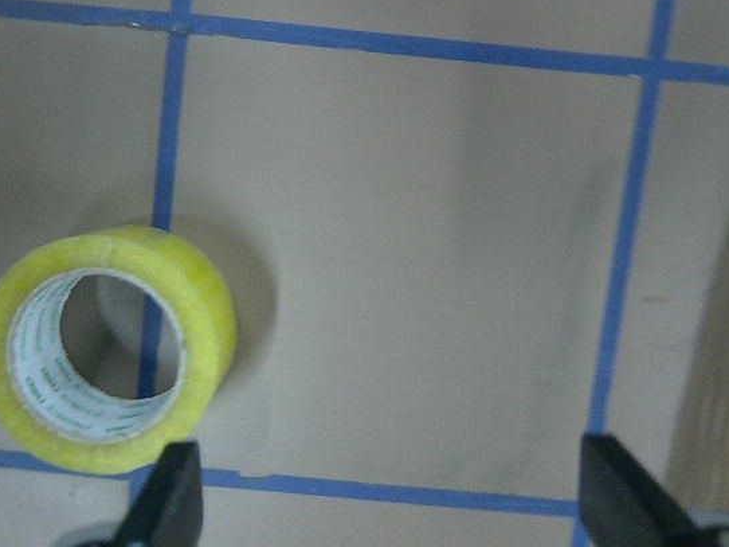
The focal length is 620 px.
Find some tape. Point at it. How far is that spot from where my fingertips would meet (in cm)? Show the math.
Where the fingertips would meet: at (387, 453), depth ≈ 16.0 cm
Tape: at (75, 426), depth ≈ 29.7 cm
Forward = object depth − fingertip depth = 29.7 − 16.0 = 13.7 cm
Right of the fingertips ≈ -14.0 cm
Down from the fingertips ≈ 3.9 cm
Distance = √(forward² + right² + down²) = √(13.7² + (-14.0)² + 3.9²) = 20.0 cm
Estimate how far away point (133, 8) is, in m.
0.31
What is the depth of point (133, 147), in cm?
31.9
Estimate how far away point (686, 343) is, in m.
0.33
